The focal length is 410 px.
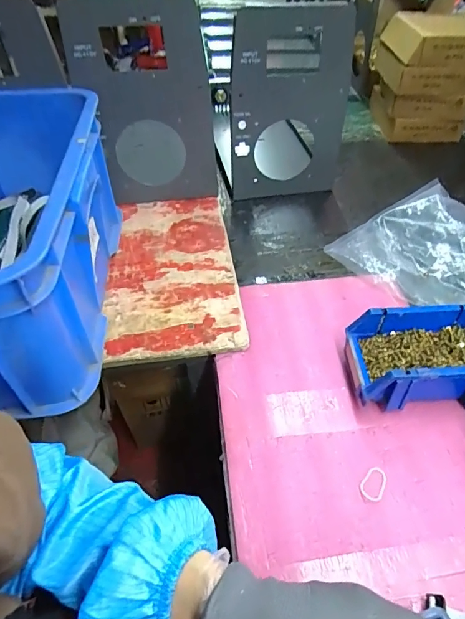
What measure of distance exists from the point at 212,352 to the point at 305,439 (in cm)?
16.1

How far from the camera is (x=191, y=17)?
594 millimetres

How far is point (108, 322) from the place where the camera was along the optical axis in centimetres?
56.4

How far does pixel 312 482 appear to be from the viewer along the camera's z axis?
1.357ft

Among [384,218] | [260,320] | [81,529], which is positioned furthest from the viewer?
[384,218]

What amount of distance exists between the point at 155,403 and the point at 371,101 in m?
0.98

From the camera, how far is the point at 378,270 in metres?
0.62

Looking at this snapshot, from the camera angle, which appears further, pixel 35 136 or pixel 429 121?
pixel 429 121

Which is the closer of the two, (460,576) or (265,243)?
(460,576)

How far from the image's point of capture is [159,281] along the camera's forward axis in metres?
0.62

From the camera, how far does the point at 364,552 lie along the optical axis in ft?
1.20

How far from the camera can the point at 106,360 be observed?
520mm

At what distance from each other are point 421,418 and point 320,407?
0.377 ft

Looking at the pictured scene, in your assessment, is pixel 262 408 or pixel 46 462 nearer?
pixel 46 462

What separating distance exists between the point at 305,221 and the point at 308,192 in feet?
0.26

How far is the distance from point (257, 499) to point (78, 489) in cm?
17.3

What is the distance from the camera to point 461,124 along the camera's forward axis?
93.2cm

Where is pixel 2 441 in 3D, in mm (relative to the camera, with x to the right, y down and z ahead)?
(-156, 90, 296)

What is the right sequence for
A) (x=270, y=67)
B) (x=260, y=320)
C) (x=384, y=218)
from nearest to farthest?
(x=260, y=320)
(x=270, y=67)
(x=384, y=218)

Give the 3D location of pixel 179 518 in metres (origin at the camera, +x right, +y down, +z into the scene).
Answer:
(-0.035, 0.143, 0.287)

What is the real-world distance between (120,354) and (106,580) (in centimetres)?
29.0

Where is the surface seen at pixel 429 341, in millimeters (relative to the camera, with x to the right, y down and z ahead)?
(239, 39, 484)

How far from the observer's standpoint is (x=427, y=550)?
1.198ft
